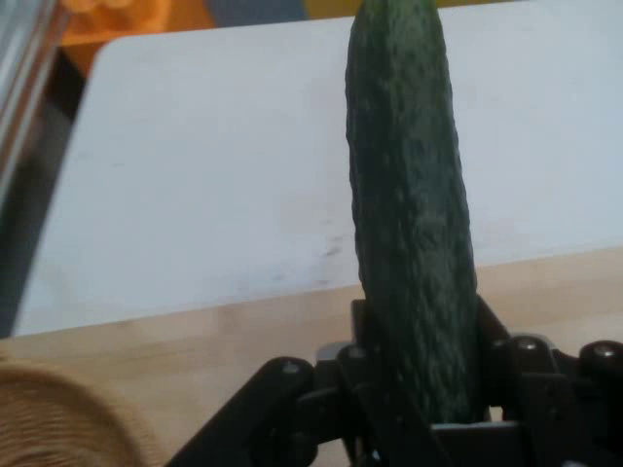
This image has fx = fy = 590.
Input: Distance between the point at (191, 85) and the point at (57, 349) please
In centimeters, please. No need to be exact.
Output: Roughly 31 centimeters.
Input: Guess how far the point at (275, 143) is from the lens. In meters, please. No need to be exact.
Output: Roughly 0.55 meters.
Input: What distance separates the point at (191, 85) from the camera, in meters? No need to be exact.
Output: Its depth is about 0.61 meters.
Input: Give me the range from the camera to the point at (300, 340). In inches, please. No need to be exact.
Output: Around 16 inches.
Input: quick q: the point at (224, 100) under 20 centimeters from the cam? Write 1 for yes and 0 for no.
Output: 0
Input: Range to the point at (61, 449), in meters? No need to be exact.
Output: That's 0.35 meters.
